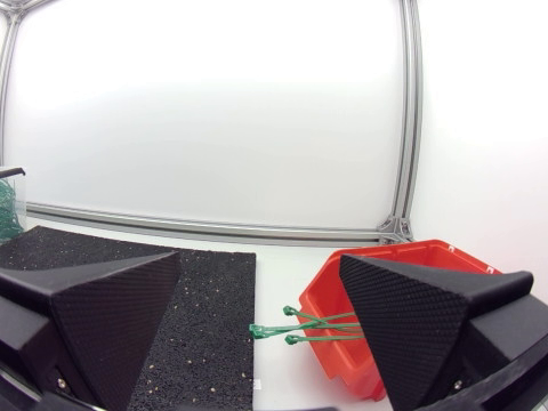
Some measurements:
how far away is the red box at (322, 293) from the camera in this shot
I need it in inches. A rough figure will do. Answer in a sentence.
Answer:
The distance from the camera to the red box at (322, 293) comes out to 12 inches.
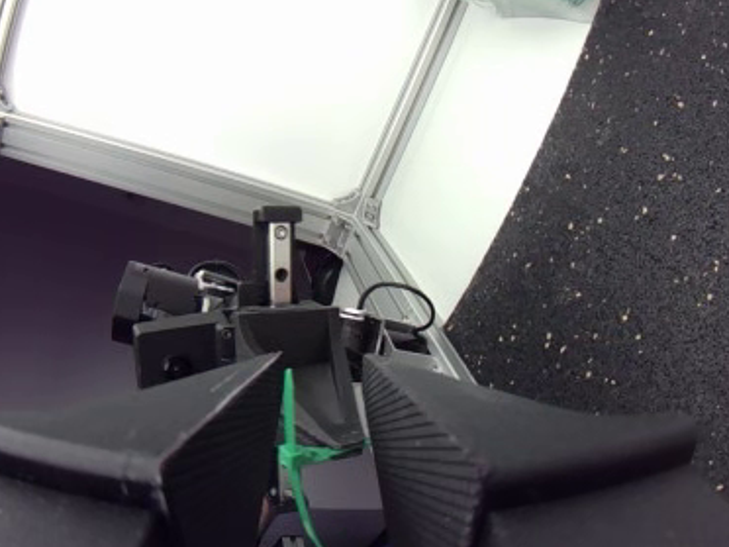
how far away is the surface at (10, 91) from the camera in this shot
I need it in inches. A rough figure will do. Answer in a sentence.
Answer:
The distance from the camera to the surface at (10, 91) comes out to 22 inches.
